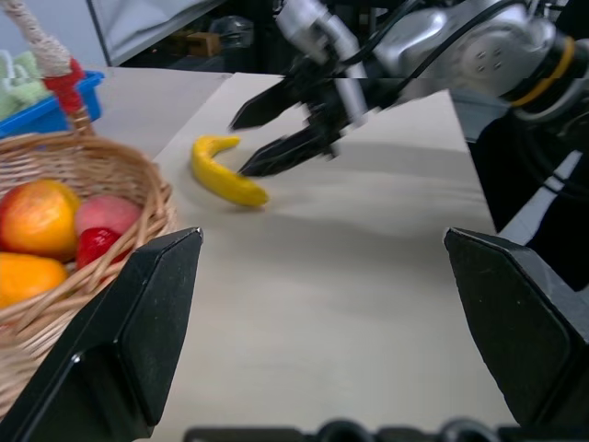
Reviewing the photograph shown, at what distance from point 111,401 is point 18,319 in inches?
5.57

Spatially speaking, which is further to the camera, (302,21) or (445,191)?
(445,191)

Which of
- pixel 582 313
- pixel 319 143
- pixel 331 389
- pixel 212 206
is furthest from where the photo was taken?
pixel 212 206

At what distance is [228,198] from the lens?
37.7cm

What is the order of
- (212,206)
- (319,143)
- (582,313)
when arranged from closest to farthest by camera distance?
(582,313) < (319,143) < (212,206)

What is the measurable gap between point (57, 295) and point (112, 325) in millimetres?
140

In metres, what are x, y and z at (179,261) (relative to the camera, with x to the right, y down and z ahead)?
(-0.027, 0.009, 0.085)

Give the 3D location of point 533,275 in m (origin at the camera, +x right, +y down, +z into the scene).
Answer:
(0.046, 0.010, 0.069)

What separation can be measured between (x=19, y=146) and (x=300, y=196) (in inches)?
9.73

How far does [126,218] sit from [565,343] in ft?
0.917

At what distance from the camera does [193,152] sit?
40.1cm

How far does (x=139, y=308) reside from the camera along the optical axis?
2.54 inches

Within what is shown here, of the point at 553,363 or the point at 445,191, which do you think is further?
the point at 445,191

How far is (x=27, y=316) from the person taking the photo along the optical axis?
0.165 m

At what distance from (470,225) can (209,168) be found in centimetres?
26.5

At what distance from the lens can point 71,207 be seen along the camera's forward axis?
284 millimetres

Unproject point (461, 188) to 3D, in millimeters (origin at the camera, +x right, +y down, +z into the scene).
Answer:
(179, -36, 387)

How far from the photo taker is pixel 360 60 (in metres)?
0.279

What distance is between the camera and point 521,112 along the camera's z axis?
12.39 inches

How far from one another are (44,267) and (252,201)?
0.183m

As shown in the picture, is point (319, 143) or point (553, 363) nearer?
point (553, 363)

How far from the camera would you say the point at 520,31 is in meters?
0.256

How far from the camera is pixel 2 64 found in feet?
1.559
